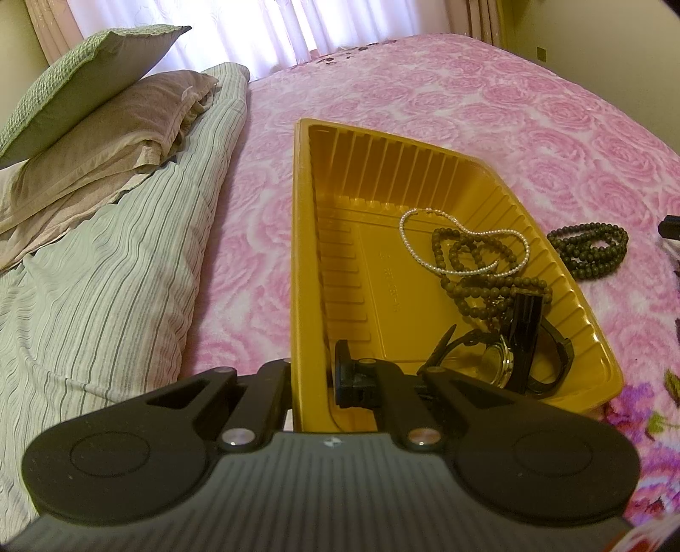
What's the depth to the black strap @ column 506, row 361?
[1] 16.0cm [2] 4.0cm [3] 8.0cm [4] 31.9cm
1
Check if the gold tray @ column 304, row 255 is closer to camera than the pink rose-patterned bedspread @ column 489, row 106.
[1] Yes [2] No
1
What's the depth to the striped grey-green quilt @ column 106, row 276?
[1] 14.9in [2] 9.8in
2
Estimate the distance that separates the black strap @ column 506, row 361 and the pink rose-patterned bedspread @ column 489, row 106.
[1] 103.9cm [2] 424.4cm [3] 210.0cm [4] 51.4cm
4
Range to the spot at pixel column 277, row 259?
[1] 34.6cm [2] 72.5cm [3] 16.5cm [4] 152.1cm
1
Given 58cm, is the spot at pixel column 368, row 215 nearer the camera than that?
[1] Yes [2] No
1
